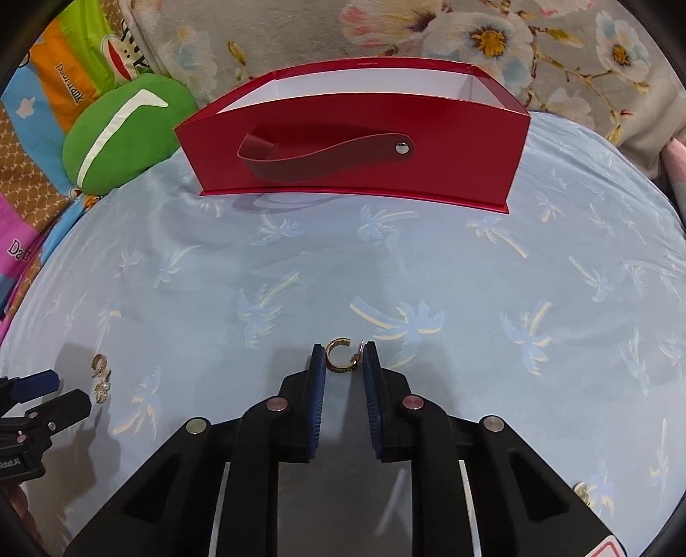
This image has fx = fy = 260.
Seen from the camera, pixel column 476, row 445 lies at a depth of 2.5 in.
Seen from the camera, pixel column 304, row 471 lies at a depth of 3.7 in.
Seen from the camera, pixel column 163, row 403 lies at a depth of 4.6 in.
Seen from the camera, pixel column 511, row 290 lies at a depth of 5.7 in.
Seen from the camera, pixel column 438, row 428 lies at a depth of 2.6 in.
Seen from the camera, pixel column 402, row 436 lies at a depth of 2.7 in.
